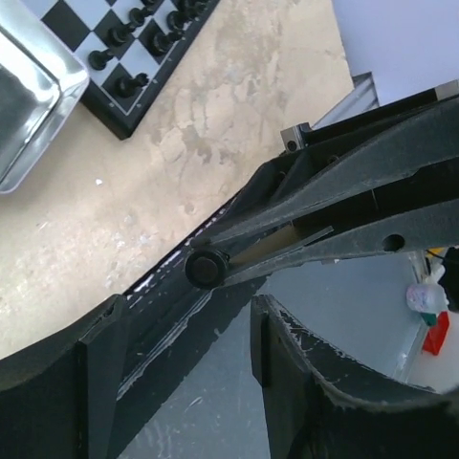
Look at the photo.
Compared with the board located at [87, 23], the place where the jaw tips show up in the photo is lower.
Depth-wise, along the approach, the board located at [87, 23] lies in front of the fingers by 26.9 centimetres.
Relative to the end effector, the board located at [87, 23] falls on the left.
